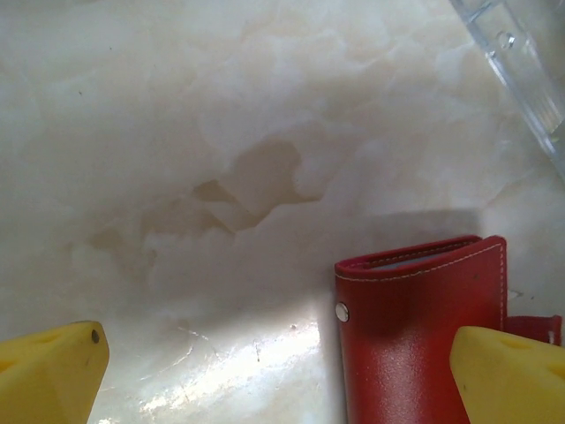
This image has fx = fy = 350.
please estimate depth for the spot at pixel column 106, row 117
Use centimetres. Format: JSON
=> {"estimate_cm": 10.8}
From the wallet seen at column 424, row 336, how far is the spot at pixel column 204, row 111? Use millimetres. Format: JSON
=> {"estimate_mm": 107}
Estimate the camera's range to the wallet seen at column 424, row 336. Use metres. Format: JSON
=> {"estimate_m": 0.118}
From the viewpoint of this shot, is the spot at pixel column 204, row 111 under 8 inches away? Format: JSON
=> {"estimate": true}
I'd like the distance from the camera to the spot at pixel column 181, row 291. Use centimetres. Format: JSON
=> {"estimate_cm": 11.8}
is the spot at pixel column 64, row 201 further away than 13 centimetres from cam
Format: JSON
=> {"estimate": false}
